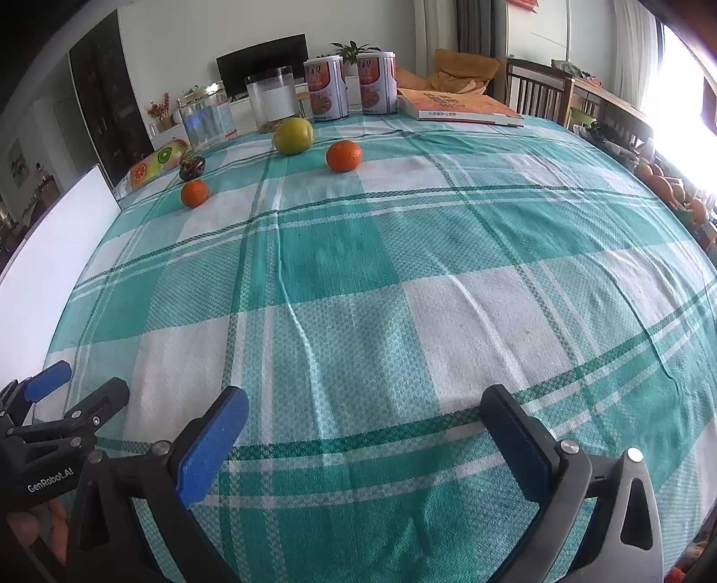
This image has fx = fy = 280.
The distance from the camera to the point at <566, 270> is 151 mm.
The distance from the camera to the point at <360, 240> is 179 mm.
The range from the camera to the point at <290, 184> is 243 mm.
